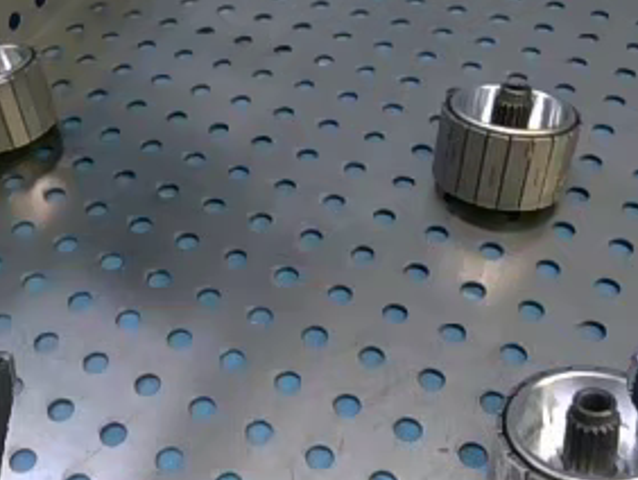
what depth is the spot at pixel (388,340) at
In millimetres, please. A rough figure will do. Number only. 224
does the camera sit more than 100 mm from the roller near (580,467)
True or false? True
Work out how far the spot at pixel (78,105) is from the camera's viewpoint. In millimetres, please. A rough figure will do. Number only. 289
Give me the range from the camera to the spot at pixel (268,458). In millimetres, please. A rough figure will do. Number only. 200
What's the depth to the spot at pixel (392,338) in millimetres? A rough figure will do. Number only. 225
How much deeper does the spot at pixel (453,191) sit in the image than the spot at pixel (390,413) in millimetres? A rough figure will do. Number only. 40
